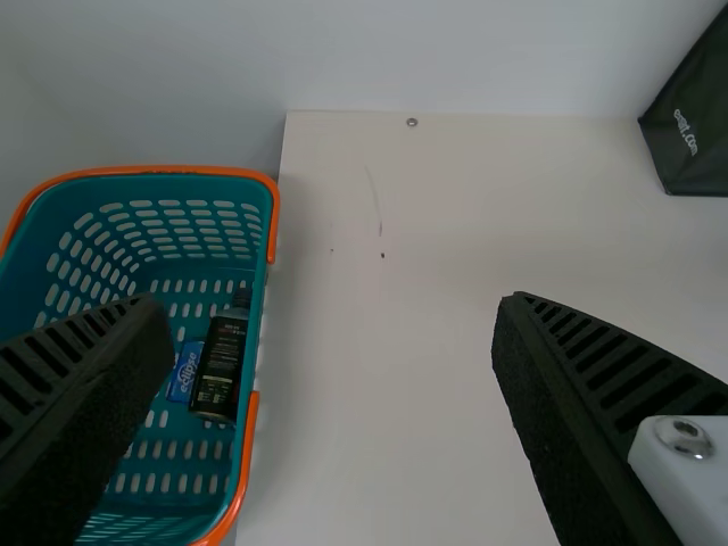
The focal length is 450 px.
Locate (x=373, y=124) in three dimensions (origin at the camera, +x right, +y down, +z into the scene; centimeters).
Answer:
(1.3, -19.0, 59.5)

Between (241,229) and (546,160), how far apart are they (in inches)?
15.86

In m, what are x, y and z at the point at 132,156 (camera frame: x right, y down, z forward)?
(-0.361, -0.171, 0.687)

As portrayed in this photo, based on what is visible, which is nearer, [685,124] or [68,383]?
[68,383]

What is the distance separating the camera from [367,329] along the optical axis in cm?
46.5

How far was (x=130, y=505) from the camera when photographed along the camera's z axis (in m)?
0.499

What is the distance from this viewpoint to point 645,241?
0.517 metres

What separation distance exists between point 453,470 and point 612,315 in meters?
0.239

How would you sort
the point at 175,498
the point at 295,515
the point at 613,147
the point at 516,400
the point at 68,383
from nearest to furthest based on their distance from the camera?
the point at 68,383, the point at 516,400, the point at 295,515, the point at 175,498, the point at 613,147

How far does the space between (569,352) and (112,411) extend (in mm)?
92

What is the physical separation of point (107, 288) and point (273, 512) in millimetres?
360

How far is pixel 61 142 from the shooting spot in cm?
62.9

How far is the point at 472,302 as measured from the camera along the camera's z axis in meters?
0.480

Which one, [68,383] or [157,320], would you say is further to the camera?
[157,320]

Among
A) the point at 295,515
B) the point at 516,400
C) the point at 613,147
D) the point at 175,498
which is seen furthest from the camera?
the point at 613,147

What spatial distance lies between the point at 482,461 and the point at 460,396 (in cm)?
6.1

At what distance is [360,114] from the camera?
23.77 inches

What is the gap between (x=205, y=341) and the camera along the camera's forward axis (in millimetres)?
531

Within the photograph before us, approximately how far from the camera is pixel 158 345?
0.352 ft

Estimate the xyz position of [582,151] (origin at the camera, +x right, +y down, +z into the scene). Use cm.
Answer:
(28.8, -15.0, 57.9)

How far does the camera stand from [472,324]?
468mm

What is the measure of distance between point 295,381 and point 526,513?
9.47 inches
